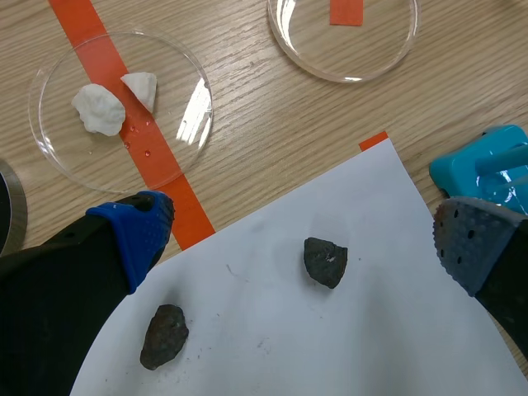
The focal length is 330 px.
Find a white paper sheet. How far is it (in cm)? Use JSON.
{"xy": [398, 330], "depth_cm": 18.1}
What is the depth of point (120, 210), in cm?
8.6
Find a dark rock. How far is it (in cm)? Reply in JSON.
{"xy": [167, 332], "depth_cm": 15.0}
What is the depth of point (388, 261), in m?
0.184
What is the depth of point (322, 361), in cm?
17.4
